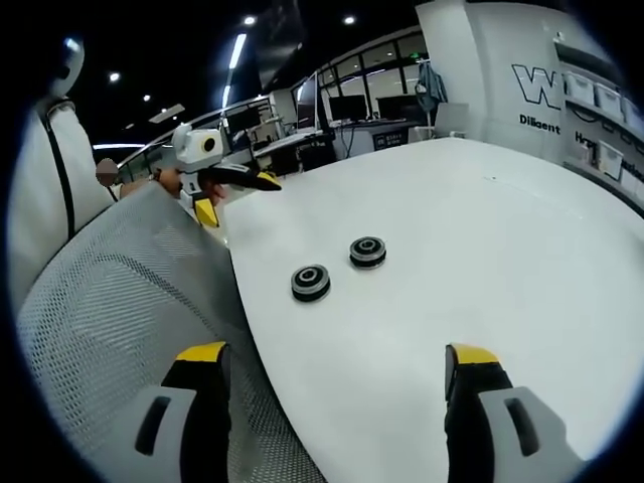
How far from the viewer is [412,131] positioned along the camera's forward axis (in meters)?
2.023

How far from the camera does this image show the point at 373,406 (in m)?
0.122

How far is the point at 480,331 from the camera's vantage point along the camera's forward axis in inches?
5.72

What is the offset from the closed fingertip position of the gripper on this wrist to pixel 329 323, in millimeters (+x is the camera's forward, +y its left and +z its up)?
(69, 6, -10)

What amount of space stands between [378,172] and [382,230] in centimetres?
30.0

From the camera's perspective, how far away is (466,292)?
0.184 meters

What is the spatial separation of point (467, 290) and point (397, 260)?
0.092 m

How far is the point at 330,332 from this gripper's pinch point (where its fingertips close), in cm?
6.2

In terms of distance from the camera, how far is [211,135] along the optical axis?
0.265 m

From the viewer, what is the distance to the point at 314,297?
0.218 m

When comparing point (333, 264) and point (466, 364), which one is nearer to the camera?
point (466, 364)

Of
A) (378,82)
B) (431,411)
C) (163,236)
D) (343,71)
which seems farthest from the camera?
(343,71)

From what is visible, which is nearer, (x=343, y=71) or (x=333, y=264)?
(x=333, y=264)

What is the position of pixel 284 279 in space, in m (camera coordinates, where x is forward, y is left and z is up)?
(0.259, 0.058, -0.039)

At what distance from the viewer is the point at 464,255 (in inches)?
8.93

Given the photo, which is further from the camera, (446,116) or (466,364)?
(446,116)

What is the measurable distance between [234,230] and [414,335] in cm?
38.8

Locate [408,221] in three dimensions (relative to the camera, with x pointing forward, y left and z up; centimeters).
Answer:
(31.3, -11.8, 4.0)

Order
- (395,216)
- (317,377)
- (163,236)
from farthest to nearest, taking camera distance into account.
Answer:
(395,216) > (163,236) > (317,377)

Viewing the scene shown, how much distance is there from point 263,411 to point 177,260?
0.659 feet

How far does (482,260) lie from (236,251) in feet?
1.214

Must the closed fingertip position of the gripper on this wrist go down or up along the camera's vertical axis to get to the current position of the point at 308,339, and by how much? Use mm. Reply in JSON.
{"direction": "down", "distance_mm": 22}

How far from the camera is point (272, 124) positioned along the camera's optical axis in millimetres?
3472

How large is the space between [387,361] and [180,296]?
0.214 m

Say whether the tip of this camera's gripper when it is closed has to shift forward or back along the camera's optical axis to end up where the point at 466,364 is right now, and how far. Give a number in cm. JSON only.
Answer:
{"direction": "back", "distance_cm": 5.5}

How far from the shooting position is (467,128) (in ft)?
5.415

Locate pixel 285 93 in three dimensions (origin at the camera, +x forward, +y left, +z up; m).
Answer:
(3.967, 1.078, 3.634)
